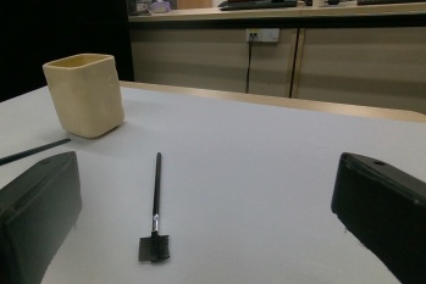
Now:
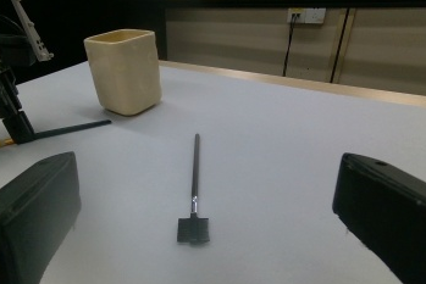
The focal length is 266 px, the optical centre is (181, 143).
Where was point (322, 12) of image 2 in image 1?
[276, 32]
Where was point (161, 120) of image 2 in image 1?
[124, 140]
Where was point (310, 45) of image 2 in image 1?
[268, 62]
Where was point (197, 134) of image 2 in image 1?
[159, 153]
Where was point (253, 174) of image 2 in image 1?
[212, 189]
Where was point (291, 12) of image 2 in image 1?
[248, 32]
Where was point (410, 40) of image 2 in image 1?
[353, 56]
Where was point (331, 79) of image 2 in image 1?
[290, 94]
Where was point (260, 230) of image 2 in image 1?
[218, 243]
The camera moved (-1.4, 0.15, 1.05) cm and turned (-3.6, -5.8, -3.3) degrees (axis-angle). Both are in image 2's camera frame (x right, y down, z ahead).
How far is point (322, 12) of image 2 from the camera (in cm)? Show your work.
In image 1: (276, 32)
Lens distortion: small
Without the rotation = (276, 32) rotated by (3.6, 5.8, 3.3) degrees = (318, 13)
Disparity in x = 318 - 322 = -4 px, too small to triangulate
Depth by eye ≈ 123.2 cm
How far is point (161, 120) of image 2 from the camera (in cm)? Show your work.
In image 1: (124, 140)
Lens distortion: small
Without the rotation = (124, 140) rotated by (3.6, 5.8, 3.3) degrees = (152, 121)
Disparity in x = 152 - 161 = -9 px, too small to triangulate
Depth by eye ≈ 38.5 cm
